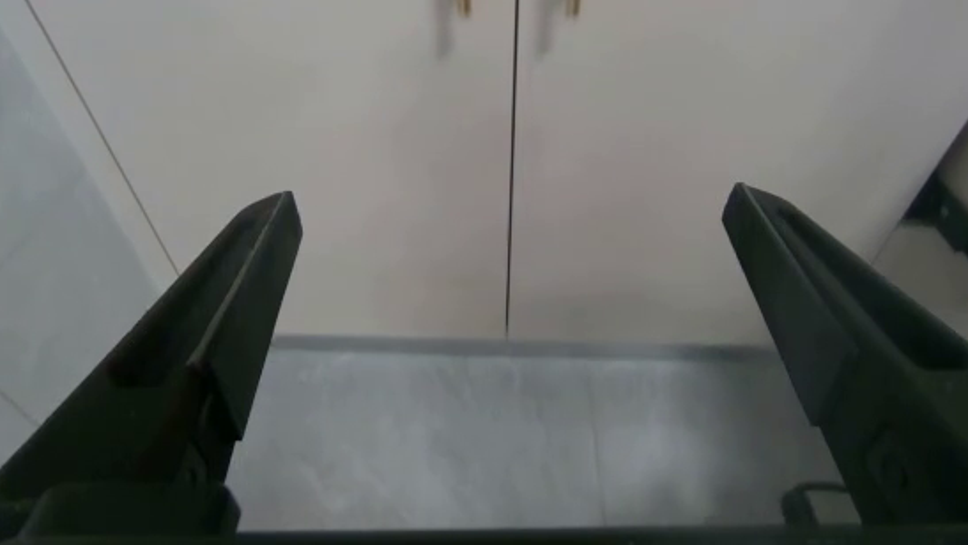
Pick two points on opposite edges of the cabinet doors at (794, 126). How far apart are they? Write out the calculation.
Physical size: about 37.8 cm
Opposite edges: (519, 126), (961, 126)
Size in the image = 961 - 519 = 442 px
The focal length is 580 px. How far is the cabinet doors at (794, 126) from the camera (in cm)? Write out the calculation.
Depth = focal length * physical size / size in the image = 580 * 37.8 / 442 = 49.6 cm
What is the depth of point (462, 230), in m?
0.605
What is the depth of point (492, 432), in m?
0.767
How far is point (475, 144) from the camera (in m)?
0.529
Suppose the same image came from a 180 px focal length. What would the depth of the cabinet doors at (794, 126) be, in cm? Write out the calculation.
Depth = focal length * physical size / size in the image = 180 * 37.8 / 442 = 15.4 cm
